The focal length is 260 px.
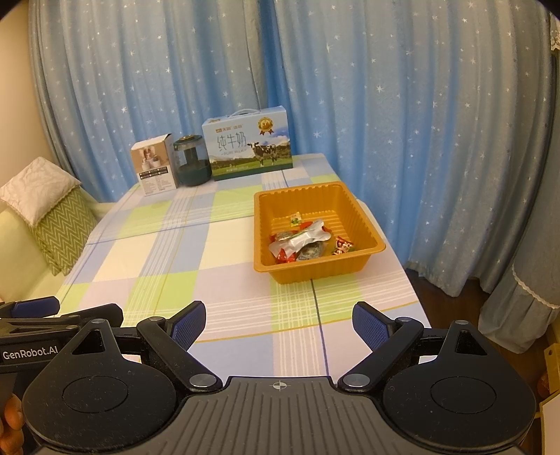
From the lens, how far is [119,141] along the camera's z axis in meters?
1.196

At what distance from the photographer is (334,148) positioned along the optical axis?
993 mm

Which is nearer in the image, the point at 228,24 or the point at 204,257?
the point at 204,257

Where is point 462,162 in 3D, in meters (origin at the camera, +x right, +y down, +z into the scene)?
(0.779, -0.341, 0.880)

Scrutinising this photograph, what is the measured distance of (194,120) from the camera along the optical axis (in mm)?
1026

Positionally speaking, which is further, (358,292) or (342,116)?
(342,116)

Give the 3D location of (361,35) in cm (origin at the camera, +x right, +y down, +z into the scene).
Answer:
(29.3, -73.7, 68.8)

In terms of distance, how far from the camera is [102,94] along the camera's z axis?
40.57 inches

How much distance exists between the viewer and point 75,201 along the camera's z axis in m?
1.167

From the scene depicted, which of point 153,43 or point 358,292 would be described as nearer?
point 358,292

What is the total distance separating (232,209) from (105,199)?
1308 millimetres

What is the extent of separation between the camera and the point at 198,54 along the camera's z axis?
84.0 centimetres

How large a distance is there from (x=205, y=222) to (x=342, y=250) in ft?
1.196

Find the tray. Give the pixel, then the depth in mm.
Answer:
(368, 224), 459 mm

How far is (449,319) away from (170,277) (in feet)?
4.288

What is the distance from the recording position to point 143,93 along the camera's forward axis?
978 millimetres

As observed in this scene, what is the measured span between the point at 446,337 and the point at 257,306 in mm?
375

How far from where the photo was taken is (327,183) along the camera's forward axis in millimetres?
609
